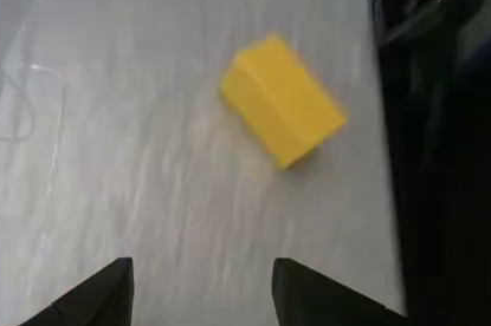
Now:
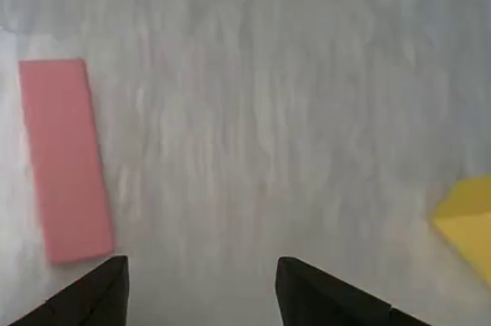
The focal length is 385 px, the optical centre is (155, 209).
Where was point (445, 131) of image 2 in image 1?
[253, 31]
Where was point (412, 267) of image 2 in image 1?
[191, 122]
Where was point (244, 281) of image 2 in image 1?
[20, 90]
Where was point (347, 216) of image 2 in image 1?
[134, 68]
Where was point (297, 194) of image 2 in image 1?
[90, 42]
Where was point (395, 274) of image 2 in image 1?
[172, 122]
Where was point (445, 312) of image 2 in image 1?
[218, 165]
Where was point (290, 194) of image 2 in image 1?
[83, 40]
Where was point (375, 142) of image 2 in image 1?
[178, 23]
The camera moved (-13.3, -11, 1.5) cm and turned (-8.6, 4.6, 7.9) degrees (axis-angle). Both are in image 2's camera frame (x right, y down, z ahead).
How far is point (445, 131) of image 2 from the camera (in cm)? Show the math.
Same point in image 1: (253, 31)
Lens distortion: small
Without the rotation = (253, 31) rotated by (8.6, -4.6, -7.9) degrees = (197, -52)
Shift in x = 197 - 445 = -248 px
Pixels from centre = 197 - 155 = 42 px
Depth = (focal length * move right - pixels from centre * move ahead) / shift = (385 * (-13.3) - 42 * 1.5) / (-248) = (-5120.5 - 63) / (-248) = -5183.5 / (-248) = 20.9 cm
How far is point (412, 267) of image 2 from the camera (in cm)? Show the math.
Same point in image 1: (191, 122)
Lens distortion: small
Without the rotation = (191, 122) rotated by (8.6, -4.6, -7.9) degrees = (144, 57)
Shift in x = 144 - 412 = -268 px
Pixels from centre = 144 - 155 = -11 px
Depth = (focal length * move right - pixels from centre * move ahead) / shift = (385 * (-13.3) - (-11) * 1.5) / (-268) = (-5120.5 - (-16.5)) / (-268) = -5104 / (-268) = 19.0 cm
